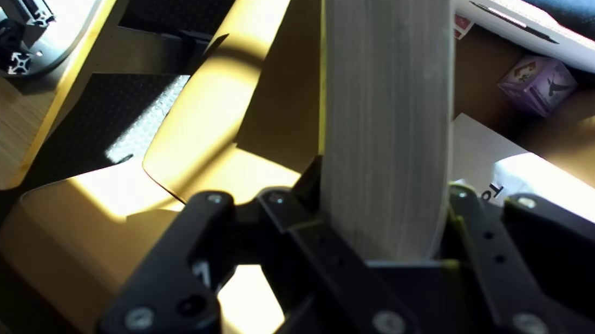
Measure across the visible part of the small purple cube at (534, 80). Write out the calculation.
Actual size ≈ 8.2 cm
Opposite edges: (517, 63), (558, 104)
Size in the image = √((558 − 517)² + (104 − 63)²) = 58 px
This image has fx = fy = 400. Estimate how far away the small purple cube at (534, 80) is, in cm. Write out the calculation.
Distance from the camera = focal length × actual size / size in the image = 400 × 8.2 / 58 = 56.6 cm
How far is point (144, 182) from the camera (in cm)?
76.6
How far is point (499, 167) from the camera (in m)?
0.484
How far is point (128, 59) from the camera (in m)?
0.601
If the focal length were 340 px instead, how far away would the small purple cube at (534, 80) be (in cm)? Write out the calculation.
Distance from the camera = focal length × actual size / size in the image = 340 × 8.2 / 58 = 48.1 cm
